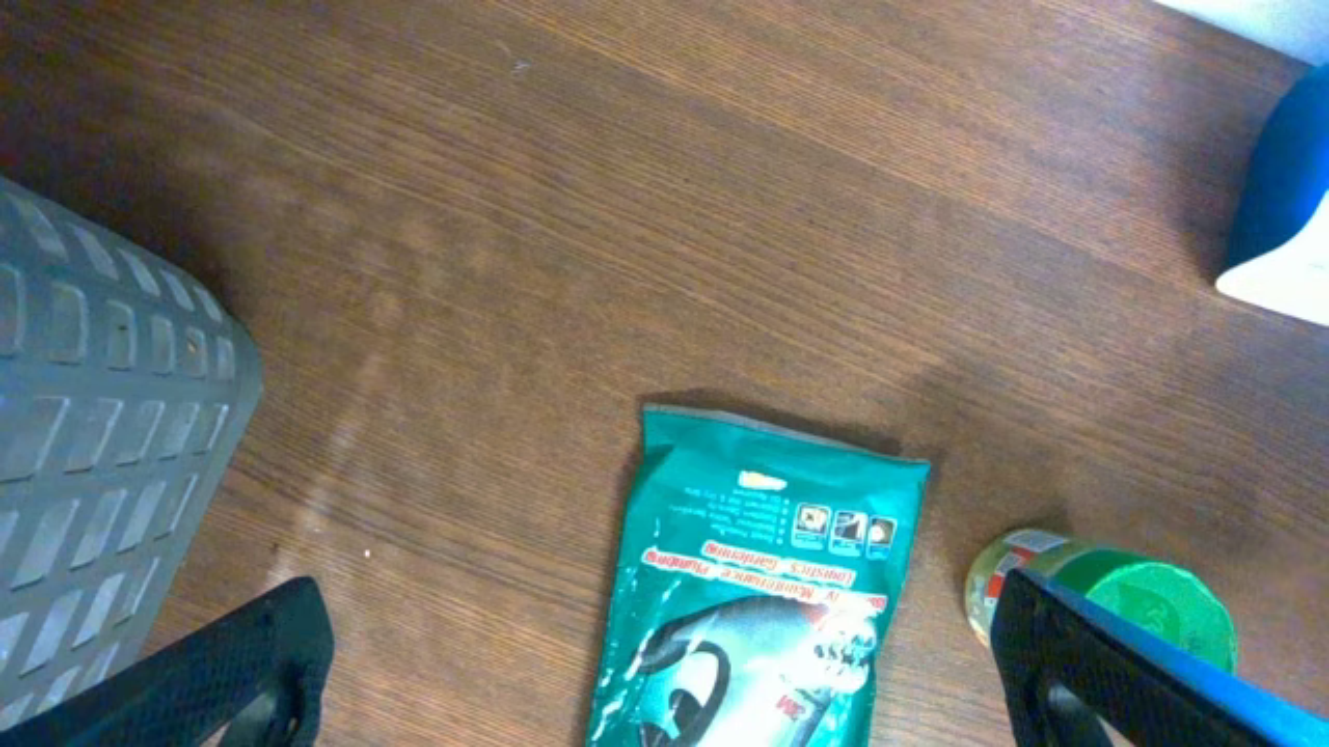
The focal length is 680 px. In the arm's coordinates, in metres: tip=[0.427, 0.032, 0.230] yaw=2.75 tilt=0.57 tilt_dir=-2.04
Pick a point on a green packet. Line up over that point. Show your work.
Green packet: pixel (773, 511)
Where the gripper would land: (640, 496)
Offset right in the image ~ 0.061 m
Offset up in the image ~ -0.006 m
Image right, in the arm's axes = (cos(yaw), sin(yaw)) = (cos(2.75), sin(2.75)) = (-0.924, 0.382)
Image up, in the arm's axes = (-sin(yaw), cos(yaw)) = (-0.382, -0.924)
Move = offset right * image right + offset up * image up = 0.061 * (-0.924, 0.382) + (-0.006) * (-0.382, -0.924) = (-0.054, 0.029) m
Goal = tip + move = (0.427, 0.032) + (-0.054, 0.029) = (0.373, 0.061) m
Length of the move = sqrt((-0.054)**2 + 0.029**2) = 0.061 m
Lined up before the move (within 0.02 m)? 0.061 >= 0.02, so no
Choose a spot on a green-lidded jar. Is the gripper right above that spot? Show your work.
Green-lidded jar: pixel (1147, 590)
Where the gripper would land: (640, 496)
Offset right in the image ~ 0.194 m
Offset up in the image ~ -0.030 m
Image right, in the arm's axes = (cos(yaw), sin(yaw)) = (cos(2.75), sin(2.75)) = (-0.924, 0.382)
Image up, in the arm's axes = (-sin(yaw), cos(yaw)) = (-0.382, -0.924)
Move = offset right * image right + offset up * image up = 0.194 * (-0.924, 0.382) + (-0.030) * (-0.382, -0.924) = (-0.168, 0.102) m
Goal = tip + move = (0.427, 0.032) + (-0.168, 0.102) = (0.259, 0.134) m
Length of the move = sqrt((-0.168)**2 + 0.102**2) = 0.197 m
Lined up (within 0.02 m)? 0.197 >= 0.02, so no
